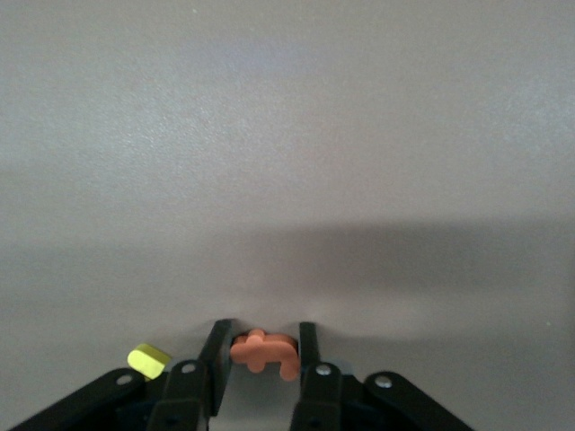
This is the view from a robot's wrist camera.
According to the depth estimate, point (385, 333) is 16 cm from the camera.
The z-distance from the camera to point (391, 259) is 15 cm.
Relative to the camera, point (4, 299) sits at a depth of 17 cm.
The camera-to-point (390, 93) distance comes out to 15 cm.
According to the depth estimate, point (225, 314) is 16 cm from the camera.
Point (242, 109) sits 15 cm from the camera.
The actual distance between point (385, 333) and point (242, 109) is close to 12 cm.
